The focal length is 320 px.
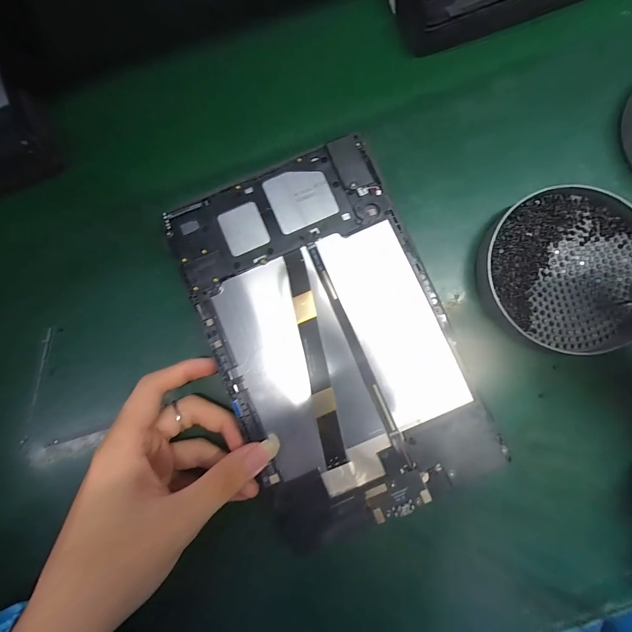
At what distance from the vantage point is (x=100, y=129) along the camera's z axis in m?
0.339

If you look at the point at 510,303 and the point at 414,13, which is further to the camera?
the point at 414,13

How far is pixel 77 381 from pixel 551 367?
403 millimetres

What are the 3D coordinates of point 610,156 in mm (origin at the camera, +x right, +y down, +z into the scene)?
(224, -121, 240)

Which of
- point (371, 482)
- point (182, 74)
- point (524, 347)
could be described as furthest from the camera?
point (182, 74)

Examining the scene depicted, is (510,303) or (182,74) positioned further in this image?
(182,74)

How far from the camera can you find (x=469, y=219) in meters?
0.239

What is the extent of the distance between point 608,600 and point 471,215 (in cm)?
27.9

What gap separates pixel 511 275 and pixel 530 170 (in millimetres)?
88

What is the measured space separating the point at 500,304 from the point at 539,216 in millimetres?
74

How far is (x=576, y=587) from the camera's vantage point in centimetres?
21.6

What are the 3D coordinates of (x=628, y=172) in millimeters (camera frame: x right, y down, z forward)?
(236, -108, 237)

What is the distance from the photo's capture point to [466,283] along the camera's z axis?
23.6 cm

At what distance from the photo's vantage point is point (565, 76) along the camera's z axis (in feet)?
0.803

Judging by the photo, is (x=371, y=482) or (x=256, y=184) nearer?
(x=371, y=482)

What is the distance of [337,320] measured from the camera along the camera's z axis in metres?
0.213

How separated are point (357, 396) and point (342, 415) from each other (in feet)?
0.053

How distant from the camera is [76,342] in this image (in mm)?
275

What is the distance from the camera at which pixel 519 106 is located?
0.244 meters

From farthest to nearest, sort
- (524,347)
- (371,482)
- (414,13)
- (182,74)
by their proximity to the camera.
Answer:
1. (182,74)
2. (414,13)
3. (524,347)
4. (371,482)

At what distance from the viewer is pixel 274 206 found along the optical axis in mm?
222

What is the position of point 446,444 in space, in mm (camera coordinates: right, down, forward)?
(83, 82, 201)
